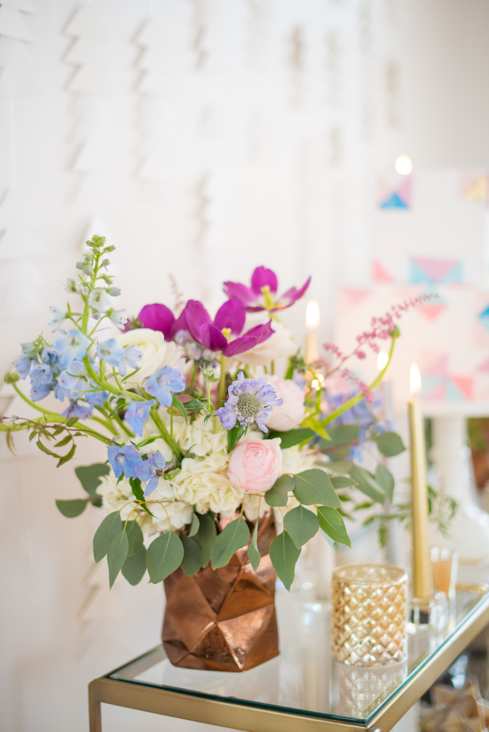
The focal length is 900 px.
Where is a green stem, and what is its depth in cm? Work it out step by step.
Location: (360, 395)
Opposite edges: (324, 426), (396, 336)
Size in the image = sqrt((396 - 324)^2 + (426 - 336)^2) = 115 px
Real size ≈ 12.0 cm
Distance = focal length * real size / size in the image = 900 * 12.0 / 115 = 93.9 cm
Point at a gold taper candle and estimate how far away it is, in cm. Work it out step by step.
Location: (419, 493)
Opposite edges: (414, 364), (423, 599)
Size in the image = sqrt((423 - 414)^2 + (599 - 364)^2) = 235 px
Real size ≈ 27.6 cm
Distance = focal length * real size / size in the image = 900 * 27.6 / 235 = 105.7 cm
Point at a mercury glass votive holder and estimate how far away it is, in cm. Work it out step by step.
Location: (369, 615)
Opposite edges: (368, 666), (370, 564)
Size in the image = sqrt((370 - 368)^2 + (666 - 564)^2) = 102 px
Real size ≈ 10.5 cm
Distance = focal length * real size / size in the image = 900 * 10.5 / 102 = 92.6 cm
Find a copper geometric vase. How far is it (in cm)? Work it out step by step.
Location: (223, 613)
Opposite edges: (182, 667), (274, 528)
Size in the image = sqrt((274 - 182)^2 + (667 - 528)^2) = 167 px
Real size ≈ 16.9 cm
Distance = focal length * real size / size in the image = 900 * 16.9 / 167 = 91.1 cm
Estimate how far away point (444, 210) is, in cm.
137.2
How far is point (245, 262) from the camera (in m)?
1.35
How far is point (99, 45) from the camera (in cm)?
108.9
